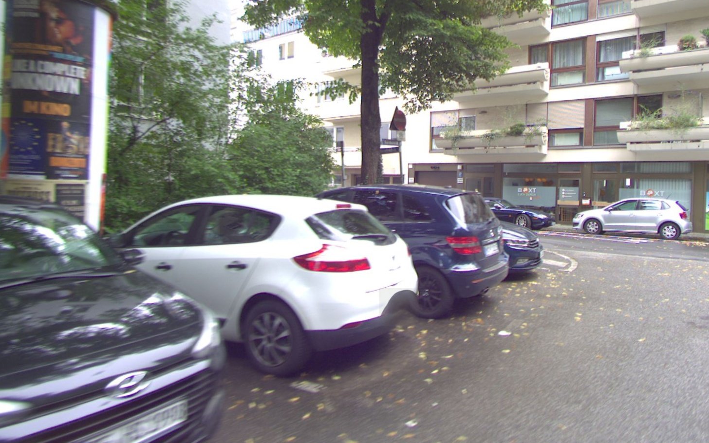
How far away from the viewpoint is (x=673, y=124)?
57.9 feet

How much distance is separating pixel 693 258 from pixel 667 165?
1084 cm

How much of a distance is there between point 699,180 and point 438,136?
12.0m

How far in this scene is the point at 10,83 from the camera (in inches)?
264

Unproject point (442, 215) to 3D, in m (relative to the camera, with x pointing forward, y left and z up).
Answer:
(5.84, -1.08, 0.07)

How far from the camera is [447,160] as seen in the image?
25.7 metres

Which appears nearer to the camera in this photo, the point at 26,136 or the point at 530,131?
the point at 26,136

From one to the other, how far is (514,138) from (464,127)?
8.63ft

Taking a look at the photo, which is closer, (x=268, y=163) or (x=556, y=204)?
(x=268, y=163)

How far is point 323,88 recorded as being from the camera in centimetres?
1491

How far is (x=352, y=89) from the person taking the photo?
47.4 feet

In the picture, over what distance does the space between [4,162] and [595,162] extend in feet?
69.7

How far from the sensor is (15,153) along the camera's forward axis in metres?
6.75

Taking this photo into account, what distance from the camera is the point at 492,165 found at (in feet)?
89.4

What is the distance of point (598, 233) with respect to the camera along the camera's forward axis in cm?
1777

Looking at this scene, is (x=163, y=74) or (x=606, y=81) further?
(x=606, y=81)

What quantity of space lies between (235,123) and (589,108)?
53.9 feet

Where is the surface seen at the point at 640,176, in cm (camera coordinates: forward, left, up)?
(2024, -1224, 184)

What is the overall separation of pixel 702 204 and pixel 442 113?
1251 centimetres

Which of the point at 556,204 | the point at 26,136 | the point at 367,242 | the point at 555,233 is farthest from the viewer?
the point at 556,204

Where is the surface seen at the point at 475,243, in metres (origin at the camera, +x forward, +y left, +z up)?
(5.82, -1.47, -0.25)

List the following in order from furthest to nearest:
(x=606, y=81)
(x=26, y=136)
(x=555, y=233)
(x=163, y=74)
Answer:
(x=606, y=81) → (x=555, y=233) → (x=163, y=74) → (x=26, y=136)

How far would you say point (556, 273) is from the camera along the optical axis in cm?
872
